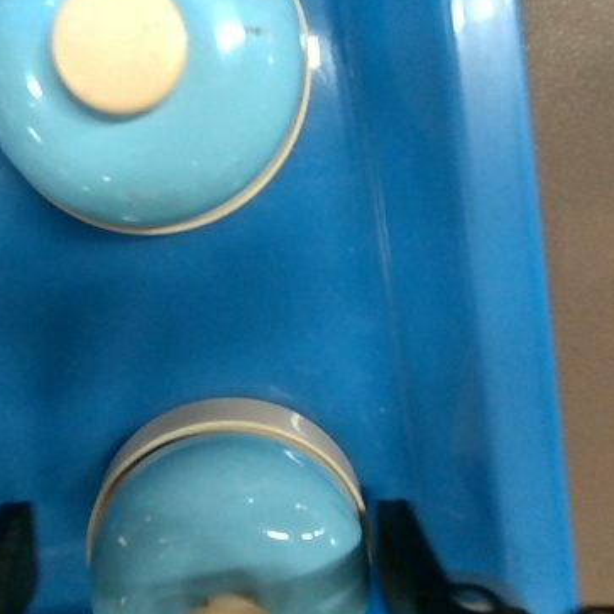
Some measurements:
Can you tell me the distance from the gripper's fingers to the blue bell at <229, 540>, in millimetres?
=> 45 mm.
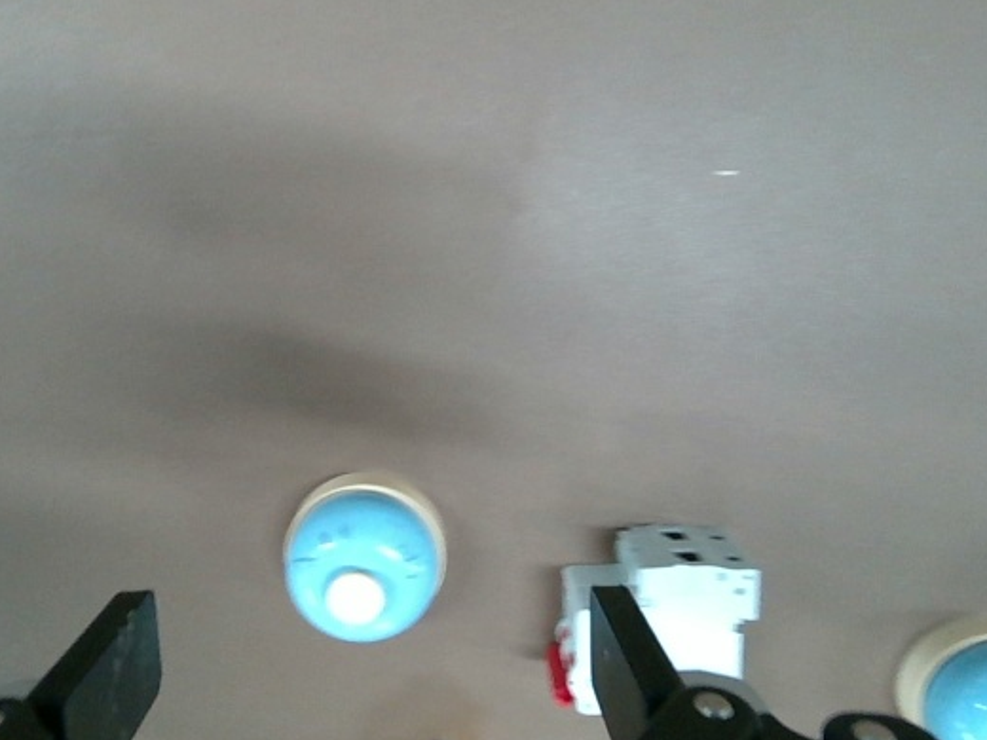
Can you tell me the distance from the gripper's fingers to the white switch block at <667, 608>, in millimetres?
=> 151 mm.
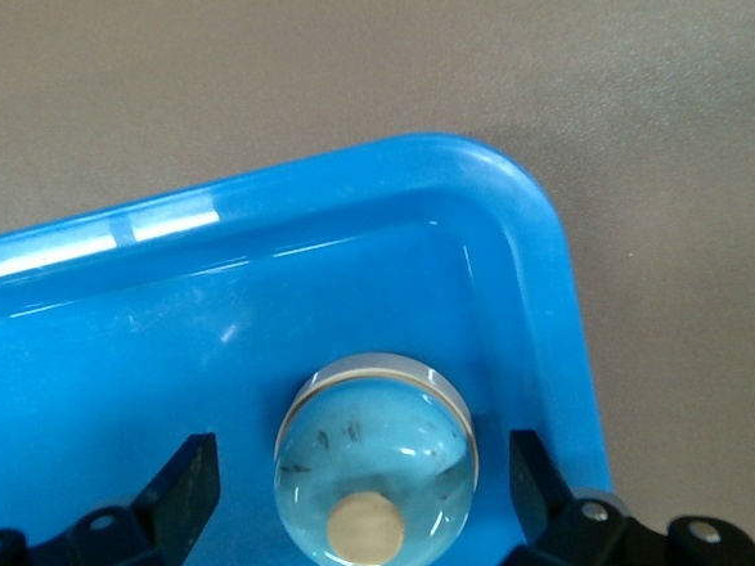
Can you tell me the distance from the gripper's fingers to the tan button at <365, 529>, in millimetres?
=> 40 mm.
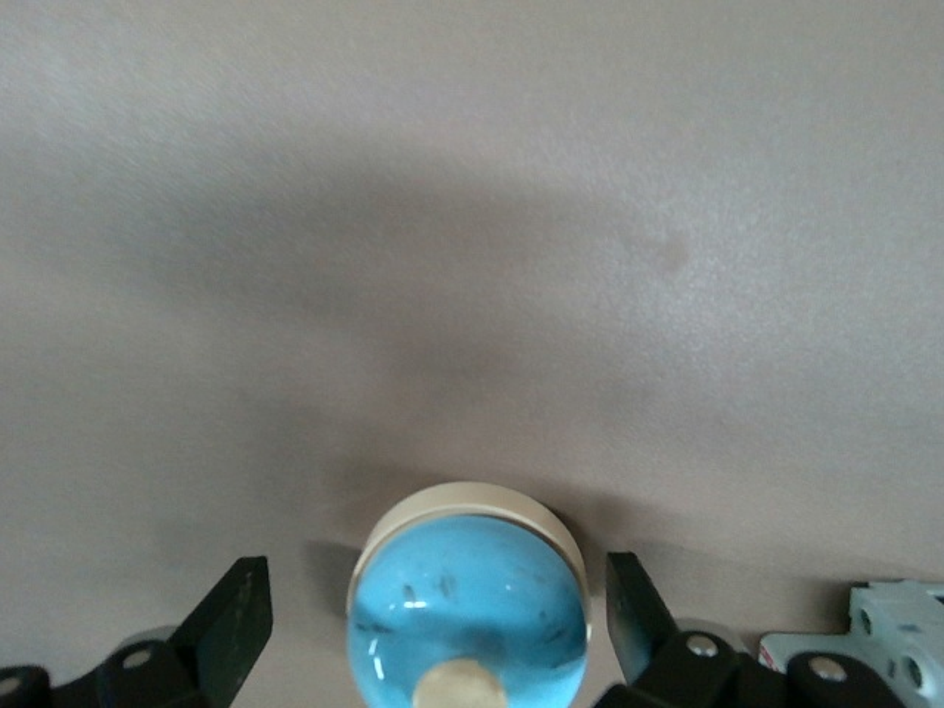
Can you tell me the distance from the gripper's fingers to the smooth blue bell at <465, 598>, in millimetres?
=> 42 mm.
